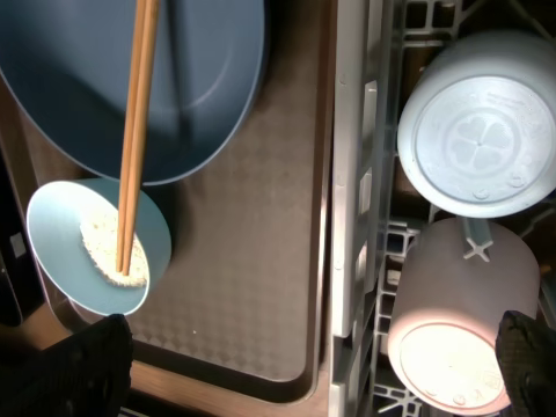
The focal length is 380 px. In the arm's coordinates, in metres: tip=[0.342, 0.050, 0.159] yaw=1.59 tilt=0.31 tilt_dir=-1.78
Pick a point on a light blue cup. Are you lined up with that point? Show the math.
Light blue cup: at (66, 198)
Going straight down, the gripper lands at: (355, 233)
Error right in the picture: about -0.247 m
Error up in the picture: about -0.034 m (measured parallel to the ground, though from here the point appears above the landing spot)
Picture right, in the arm's axes = (cos(yaw), sin(yaw)) = (cos(1.59), sin(1.59)) = (-0.019, 1.000)
Picture up, in the arm's axes = (-sin(yaw), cos(yaw)) = (-1.000, -0.019)
Move = error right * picture right + error up * picture up = -0.247 * (-0.019, 1.000) + (-0.034) * (-1.000, -0.019) = (0.039, -0.246) m
Target = tip + move = (0.342, 0.050) + (0.039, -0.246) = (0.381, -0.196) m
Length of the move = sqrt(0.039^2 + (-0.246)^2) = 0.249 m
Lined up (within 0.02 m)? 0.249 >= 0.02, so no
